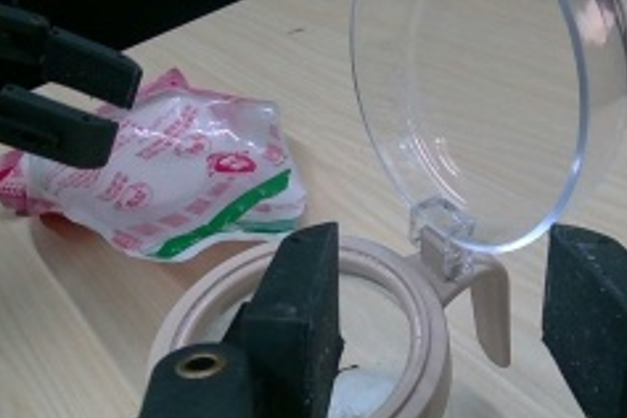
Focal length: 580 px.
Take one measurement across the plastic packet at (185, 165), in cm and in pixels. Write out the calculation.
Physical size ≈ 13.4 cm
Endpoints: (46, 213), (279, 133)
Size in pixels = √((279 − 46)² + (213 − 133)²) = 246 px
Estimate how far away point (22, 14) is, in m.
0.243
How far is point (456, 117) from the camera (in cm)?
16.0
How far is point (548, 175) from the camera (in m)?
0.143
